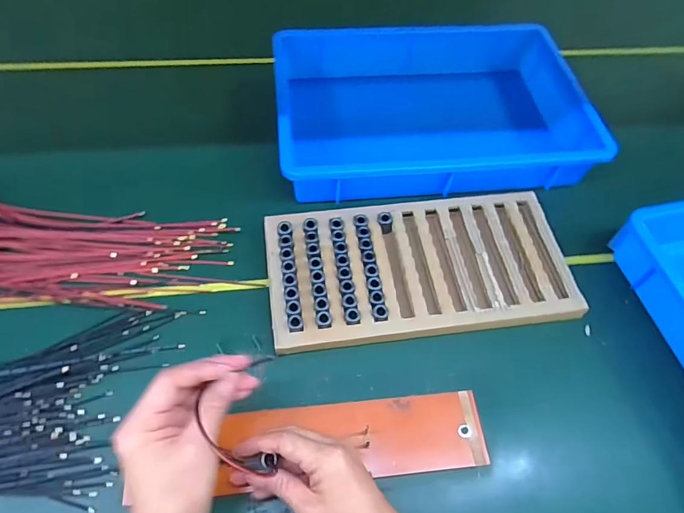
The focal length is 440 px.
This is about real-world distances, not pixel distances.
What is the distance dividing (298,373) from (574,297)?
330 millimetres

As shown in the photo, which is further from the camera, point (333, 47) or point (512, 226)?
point (333, 47)

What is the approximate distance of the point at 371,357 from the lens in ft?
1.575

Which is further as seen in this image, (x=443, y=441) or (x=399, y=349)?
(x=399, y=349)

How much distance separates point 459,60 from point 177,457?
689 millimetres

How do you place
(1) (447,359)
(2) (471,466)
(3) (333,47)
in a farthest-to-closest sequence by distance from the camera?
1. (3) (333,47)
2. (1) (447,359)
3. (2) (471,466)

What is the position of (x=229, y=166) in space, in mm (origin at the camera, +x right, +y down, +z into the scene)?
(-153, -122, 598)

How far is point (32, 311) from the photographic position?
49.2 centimetres

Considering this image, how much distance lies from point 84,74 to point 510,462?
0.726 meters

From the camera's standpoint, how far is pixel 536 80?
690mm

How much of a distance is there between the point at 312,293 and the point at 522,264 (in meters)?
0.258

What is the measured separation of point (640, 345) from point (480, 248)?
208 mm

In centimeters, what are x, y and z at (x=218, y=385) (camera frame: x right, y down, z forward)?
(-10.0, 10.4, 35.5)

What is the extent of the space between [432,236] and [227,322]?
0.883 ft

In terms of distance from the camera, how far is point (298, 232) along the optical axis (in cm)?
53.6

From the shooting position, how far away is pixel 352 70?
70.5 centimetres

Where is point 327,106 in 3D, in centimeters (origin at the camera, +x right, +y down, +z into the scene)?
(-2.2, -23.6, 69.3)

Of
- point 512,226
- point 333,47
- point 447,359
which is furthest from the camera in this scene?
point 333,47

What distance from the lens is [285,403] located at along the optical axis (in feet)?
1.514

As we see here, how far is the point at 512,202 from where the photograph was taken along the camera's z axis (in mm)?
574

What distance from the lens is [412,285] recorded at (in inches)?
20.06

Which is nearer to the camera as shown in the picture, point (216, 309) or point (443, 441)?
point (443, 441)

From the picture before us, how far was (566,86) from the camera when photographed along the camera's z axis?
626mm
